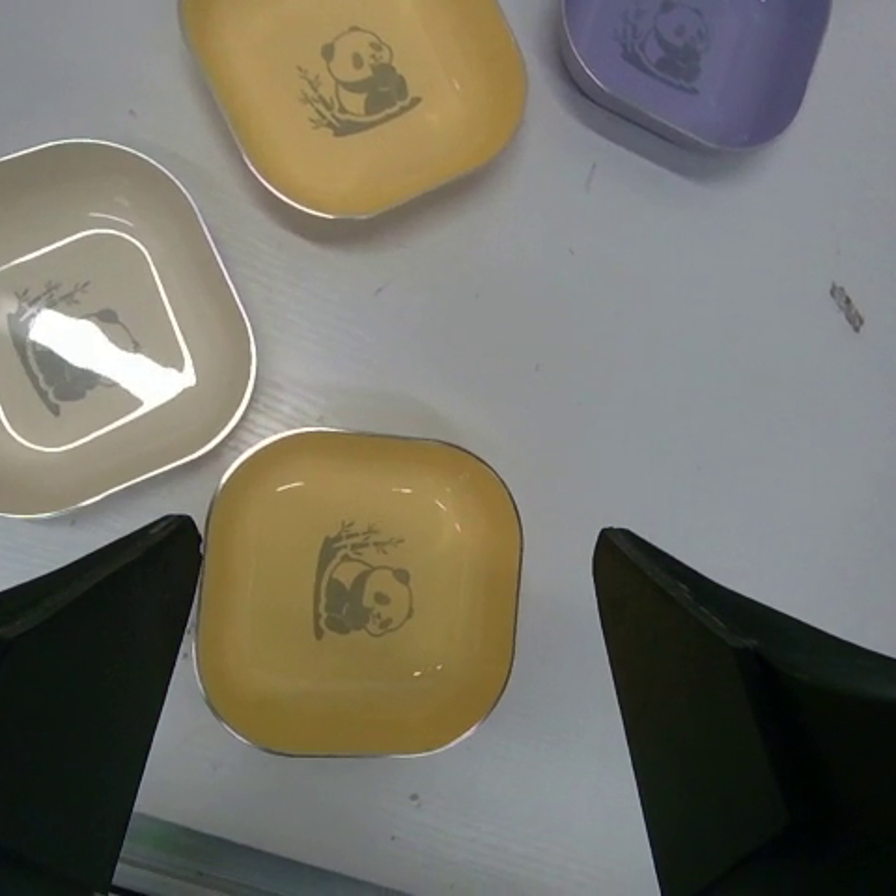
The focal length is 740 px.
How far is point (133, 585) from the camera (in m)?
0.118
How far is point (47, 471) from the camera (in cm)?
32.2
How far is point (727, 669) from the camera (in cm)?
8.4
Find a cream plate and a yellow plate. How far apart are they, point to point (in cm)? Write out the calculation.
Cream plate: pixel (51, 327), depth ≈ 32.6 cm
Yellow plate: pixel (357, 605), depth ≈ 35.5 cm
Offset in the image plane ≈ 18.7 cm
Depth offset = 35.5 - 32.6 = 2.9 cm
Total distance = √(offset in the image plane² + depth offset²) = √(18.7² + 2.9²) = 18.9 cm
